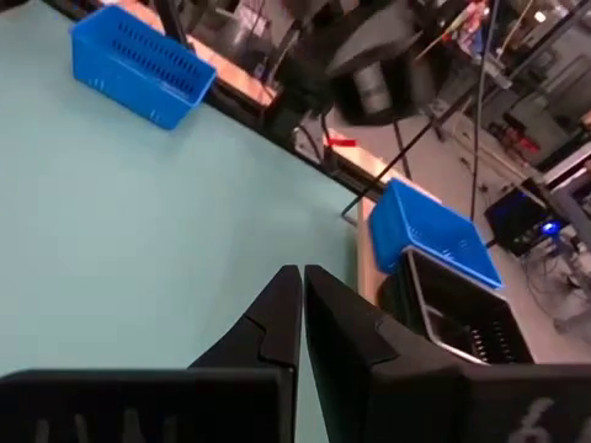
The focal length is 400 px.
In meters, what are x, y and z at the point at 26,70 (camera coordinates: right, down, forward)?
(-0.286, -0.160, 0.406)

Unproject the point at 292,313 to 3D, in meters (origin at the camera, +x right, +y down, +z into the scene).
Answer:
(-0.001, 0.017, 0.076)

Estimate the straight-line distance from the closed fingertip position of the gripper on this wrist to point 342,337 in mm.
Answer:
39

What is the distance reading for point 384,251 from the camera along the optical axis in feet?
1.510

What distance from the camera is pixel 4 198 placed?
0.305 metres

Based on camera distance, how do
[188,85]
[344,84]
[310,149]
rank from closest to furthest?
[344,84]
[188,85]
[310,149]

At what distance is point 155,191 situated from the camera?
0.406 metres

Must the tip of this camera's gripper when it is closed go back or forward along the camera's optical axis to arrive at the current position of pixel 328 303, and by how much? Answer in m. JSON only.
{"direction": "back", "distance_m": 0.028}

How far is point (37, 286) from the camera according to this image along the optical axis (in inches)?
11.03

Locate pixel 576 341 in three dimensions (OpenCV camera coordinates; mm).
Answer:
(2020, 864, 2980)

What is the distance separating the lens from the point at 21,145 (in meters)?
0.345

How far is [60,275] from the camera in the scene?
11.59 inches

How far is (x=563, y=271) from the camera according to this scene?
11.244ft

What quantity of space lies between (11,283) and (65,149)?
154 millimetres

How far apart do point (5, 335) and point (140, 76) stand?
0.290 meters

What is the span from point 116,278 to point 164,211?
9.6cm

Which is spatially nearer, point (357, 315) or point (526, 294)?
point (357, 315)

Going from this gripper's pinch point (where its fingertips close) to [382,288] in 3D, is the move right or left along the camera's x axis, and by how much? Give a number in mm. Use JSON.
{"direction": "right", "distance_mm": 87}

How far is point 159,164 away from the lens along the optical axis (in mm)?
433

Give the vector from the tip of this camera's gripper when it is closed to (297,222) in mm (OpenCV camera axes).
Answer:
(-3, -17, 404)

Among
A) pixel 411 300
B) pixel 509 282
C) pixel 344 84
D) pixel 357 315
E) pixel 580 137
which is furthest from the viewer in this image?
pixel 580 137

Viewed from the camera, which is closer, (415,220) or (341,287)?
(341,287)

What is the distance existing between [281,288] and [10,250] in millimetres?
286

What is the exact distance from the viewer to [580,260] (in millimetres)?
3393

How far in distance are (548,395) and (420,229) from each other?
20.98 inches

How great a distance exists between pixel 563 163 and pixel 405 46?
432.4 centimetres

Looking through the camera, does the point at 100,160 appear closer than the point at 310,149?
Yes
